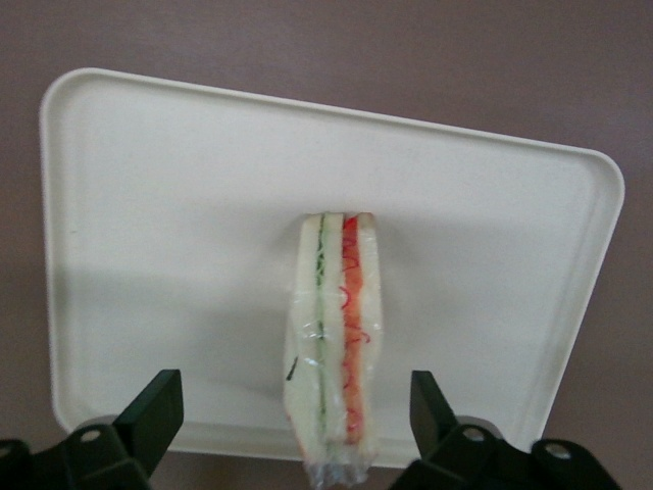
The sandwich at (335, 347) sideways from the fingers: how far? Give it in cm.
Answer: right: 1.5 centimetres
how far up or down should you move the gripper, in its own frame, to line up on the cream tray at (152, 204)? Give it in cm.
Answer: up: 6.5 centimetres
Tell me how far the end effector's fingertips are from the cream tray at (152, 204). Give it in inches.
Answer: 6.5 inches
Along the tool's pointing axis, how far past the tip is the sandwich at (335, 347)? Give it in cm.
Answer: 4.3 centimetres
